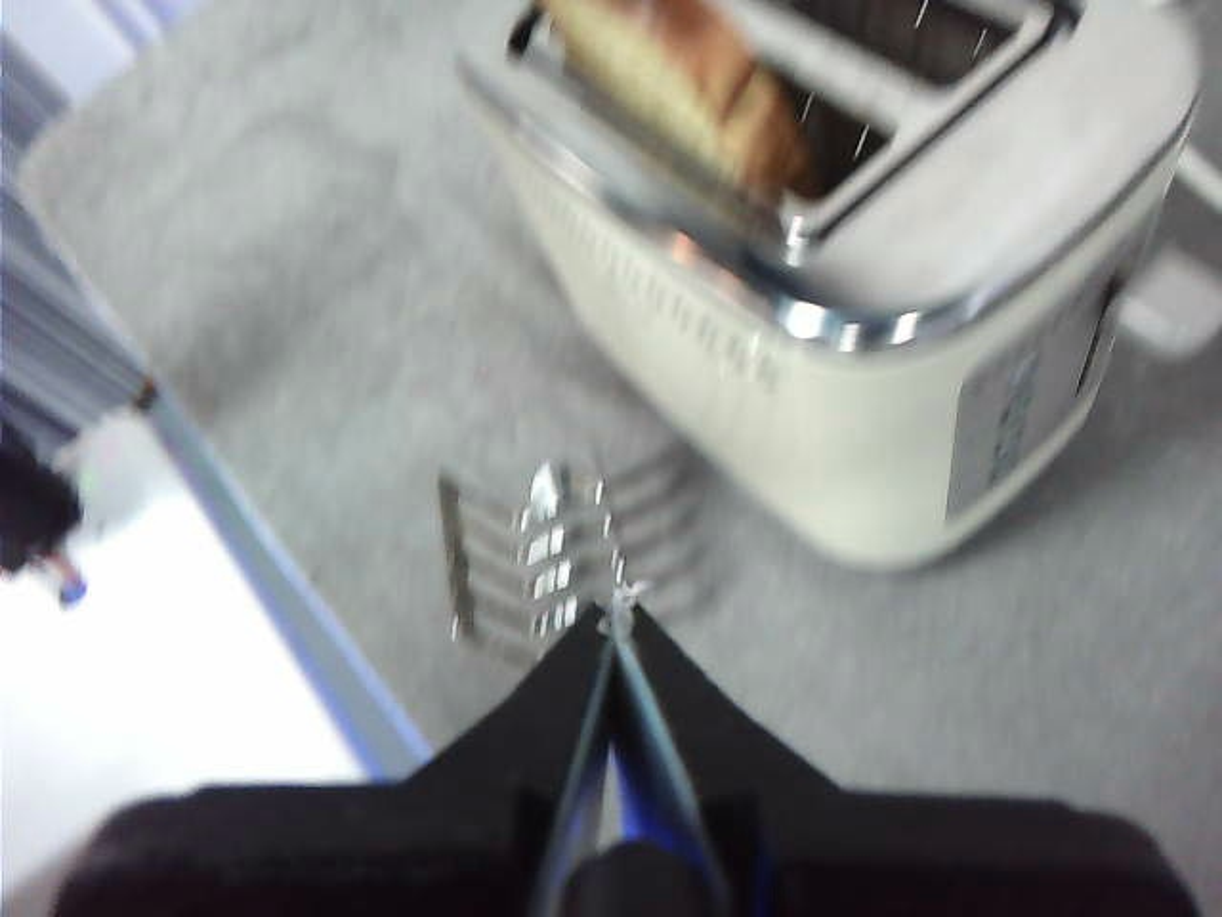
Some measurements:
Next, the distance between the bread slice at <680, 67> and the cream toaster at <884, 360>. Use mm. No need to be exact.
102 millimetres
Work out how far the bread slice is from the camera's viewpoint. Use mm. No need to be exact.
247 millimetres
